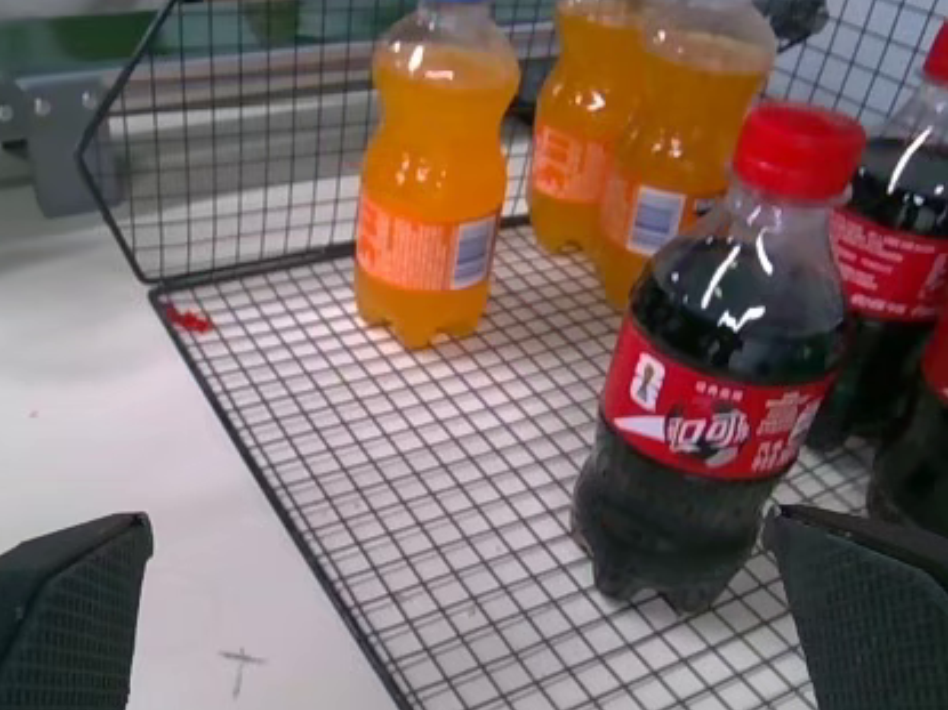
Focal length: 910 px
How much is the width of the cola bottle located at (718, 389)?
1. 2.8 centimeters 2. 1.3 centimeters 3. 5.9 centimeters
3
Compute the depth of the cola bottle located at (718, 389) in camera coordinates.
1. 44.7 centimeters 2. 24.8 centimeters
2
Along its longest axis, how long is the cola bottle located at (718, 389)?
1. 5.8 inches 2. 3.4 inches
1
